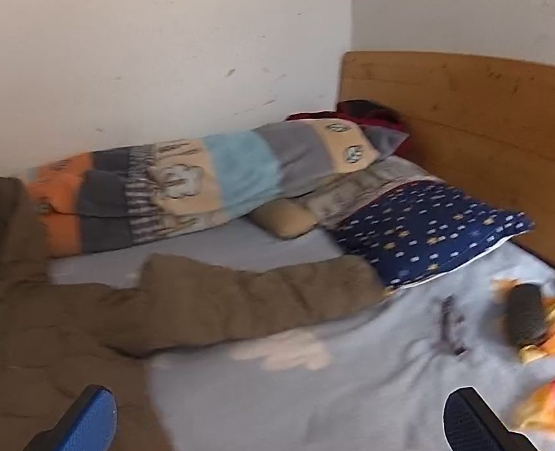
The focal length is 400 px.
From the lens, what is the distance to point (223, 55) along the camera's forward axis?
1160mm

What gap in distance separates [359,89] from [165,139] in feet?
2.07

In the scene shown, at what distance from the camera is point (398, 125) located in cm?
96.3

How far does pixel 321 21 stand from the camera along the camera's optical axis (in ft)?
4.01

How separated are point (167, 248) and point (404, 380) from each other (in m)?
0.53

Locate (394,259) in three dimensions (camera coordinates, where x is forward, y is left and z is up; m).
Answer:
(0.643, -0.195, -0.053)

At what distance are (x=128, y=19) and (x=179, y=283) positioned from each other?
0.89m

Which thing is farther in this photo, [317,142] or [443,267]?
[317,142]

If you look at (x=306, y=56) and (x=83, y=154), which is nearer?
(x=83, y=154)

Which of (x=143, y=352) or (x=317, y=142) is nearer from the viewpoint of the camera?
(x=143, y=352)

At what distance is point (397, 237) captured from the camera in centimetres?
66.9

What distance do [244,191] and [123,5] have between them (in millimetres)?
732

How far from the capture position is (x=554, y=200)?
0.64 m

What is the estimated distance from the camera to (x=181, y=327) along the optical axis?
47.7 centimetres

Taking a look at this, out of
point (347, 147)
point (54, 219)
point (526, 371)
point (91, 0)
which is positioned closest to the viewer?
point (526, 371)

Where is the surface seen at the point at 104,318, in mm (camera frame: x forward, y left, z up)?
(483, 230, -118)

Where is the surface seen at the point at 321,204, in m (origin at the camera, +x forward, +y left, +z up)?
(0.879, -0.097, 0.048)

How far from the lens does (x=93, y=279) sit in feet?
2.21

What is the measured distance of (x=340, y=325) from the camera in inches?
21.73

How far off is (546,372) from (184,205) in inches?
26.99

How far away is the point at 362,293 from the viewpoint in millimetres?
587

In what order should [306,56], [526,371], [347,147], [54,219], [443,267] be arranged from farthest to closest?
[306,56], [347,147], [54,219], [443,267], [526,371]

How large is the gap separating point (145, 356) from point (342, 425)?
25.7 centimetres
